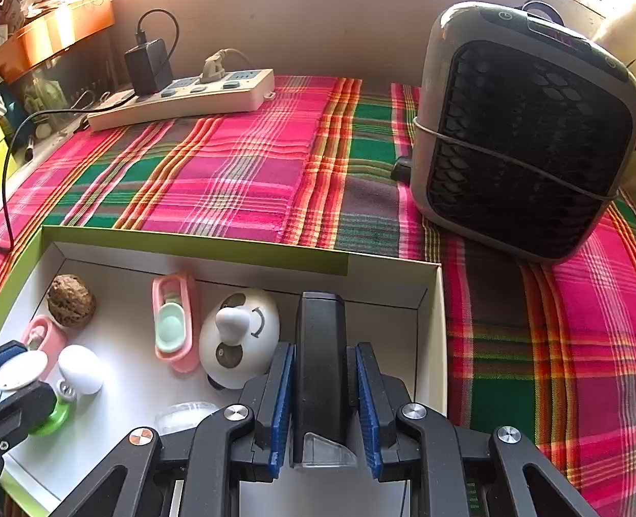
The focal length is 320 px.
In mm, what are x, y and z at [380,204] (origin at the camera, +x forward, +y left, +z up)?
(195, -39, 34)

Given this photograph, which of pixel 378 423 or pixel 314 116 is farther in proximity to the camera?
pixel 314 116

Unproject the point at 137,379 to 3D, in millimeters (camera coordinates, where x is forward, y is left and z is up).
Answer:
(125, 87, -57)

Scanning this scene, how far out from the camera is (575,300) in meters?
0.145

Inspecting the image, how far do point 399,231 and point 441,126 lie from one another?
68 millimetres

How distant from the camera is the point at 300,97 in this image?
1.030 feet

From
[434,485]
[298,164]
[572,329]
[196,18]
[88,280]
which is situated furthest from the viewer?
[196,18]

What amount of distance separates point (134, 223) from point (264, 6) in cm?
38.0

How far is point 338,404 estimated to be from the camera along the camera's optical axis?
0.095m

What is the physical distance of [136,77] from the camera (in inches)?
11.31

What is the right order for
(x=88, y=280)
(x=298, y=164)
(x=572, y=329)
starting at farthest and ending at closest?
(x=298, y=164)
(x=88, y=280)
(x=572, y=329)

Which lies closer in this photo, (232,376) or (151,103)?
(232,376)

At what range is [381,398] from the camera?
0.082 m

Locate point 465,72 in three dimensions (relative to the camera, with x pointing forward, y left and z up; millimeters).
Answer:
(108, -63, 81)

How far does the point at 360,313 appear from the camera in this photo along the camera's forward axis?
0.144 metres

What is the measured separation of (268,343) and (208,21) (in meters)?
0.506

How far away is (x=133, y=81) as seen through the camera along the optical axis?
291 mm

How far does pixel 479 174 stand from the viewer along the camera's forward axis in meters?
0.136

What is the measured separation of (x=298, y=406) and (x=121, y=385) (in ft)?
0.311

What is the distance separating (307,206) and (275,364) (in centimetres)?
11.7

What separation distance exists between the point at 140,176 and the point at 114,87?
417mm

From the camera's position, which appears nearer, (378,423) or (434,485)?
(434,485)

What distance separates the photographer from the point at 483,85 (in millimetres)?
108
